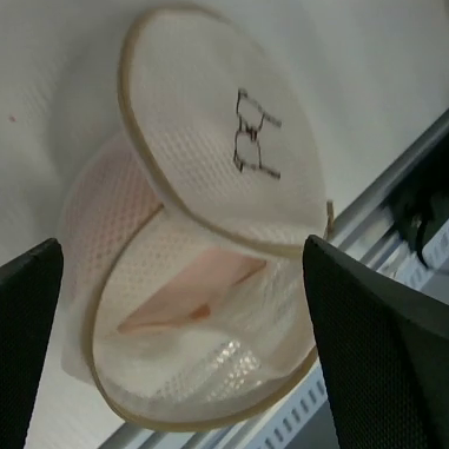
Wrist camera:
am I lined up on the laundry bag @ (191, 216) to within 0.02 m
Return a boolean.
Answer:
false
With 0.06 m more along my pointing direction, would I still be short of the laundry bag @ (191, 216)? Return a boolean.
Answer:
false
